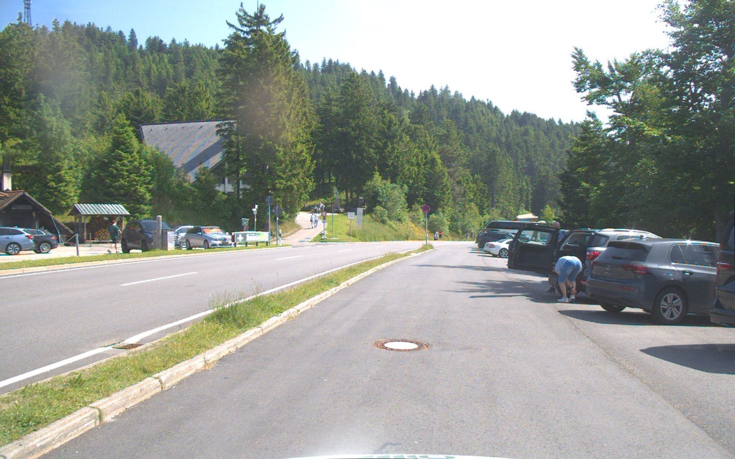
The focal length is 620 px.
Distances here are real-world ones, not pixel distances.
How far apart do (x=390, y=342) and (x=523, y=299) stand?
5704 millimetres

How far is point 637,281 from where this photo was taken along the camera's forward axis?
35.1ft

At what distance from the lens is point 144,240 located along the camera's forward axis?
30263mm

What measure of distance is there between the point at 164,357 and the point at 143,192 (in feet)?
164

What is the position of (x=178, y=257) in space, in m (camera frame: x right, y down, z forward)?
(-7.69, 1.21, 24.37)

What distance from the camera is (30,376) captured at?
19.2 feet

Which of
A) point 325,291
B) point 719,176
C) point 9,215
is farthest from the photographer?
point 9,215

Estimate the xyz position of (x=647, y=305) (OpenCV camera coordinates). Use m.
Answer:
(4.71, 1.30, 10.61)

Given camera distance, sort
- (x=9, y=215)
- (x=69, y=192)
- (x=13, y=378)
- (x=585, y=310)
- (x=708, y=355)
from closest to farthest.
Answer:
(x=13, y=378)
(x=708, y=355)
(x=585, y=310)
(x=9, y=215)
(x=69, y=192)

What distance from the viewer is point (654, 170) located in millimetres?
20245

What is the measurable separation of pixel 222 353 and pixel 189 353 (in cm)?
49

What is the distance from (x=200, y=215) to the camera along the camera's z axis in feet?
190

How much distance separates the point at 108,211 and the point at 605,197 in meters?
37.8

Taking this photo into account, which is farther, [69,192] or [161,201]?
[161,201]

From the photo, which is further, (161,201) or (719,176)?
(161,201)

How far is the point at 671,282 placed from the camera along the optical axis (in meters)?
10.6

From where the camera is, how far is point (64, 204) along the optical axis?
4904 centimetres

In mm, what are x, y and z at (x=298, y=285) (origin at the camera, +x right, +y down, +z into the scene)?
(-1691, 1283, 13877)

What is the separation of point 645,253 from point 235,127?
65.6m

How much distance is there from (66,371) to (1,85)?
86467 mm

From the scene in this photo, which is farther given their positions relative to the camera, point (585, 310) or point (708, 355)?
point (585, 310)

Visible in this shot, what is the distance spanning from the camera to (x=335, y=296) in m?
13.3

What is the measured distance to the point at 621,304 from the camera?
12082 millimetres
